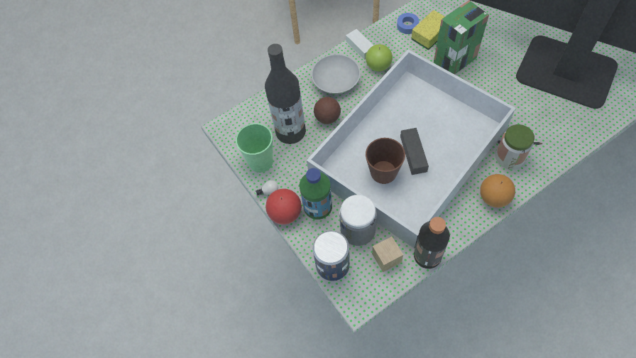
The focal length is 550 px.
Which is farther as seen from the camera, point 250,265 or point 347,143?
point 250,265

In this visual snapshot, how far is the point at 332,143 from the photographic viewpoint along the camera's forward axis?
51.21 inches

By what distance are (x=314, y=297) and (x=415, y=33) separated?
1067mm

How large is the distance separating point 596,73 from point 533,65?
15.3cm

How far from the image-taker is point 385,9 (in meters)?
2.736

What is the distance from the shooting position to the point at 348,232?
3.832 ft

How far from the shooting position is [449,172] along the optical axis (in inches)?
50.85

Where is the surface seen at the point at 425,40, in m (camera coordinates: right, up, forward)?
(0.282, 0.362, 1.450)

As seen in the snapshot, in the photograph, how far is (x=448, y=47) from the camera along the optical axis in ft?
4.450

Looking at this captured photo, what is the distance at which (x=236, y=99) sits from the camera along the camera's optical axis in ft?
8.307

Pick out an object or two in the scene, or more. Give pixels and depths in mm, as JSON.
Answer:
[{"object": "bowl", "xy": [336, 74], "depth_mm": 1447}, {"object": "ball", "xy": [326, 110], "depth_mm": 1325}, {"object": "block", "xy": [358, 42], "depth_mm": 1465}, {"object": "can", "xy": [331, 255], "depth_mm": 1100}]

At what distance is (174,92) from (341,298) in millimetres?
1709

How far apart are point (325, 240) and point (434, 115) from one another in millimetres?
467

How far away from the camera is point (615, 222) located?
7.022 ft

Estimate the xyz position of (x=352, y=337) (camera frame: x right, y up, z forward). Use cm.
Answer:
(12.4, -57.4, 199.7)

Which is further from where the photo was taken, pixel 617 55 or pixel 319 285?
pixel 617 55

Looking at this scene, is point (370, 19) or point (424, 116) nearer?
point (424, 116)

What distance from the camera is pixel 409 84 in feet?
4.649
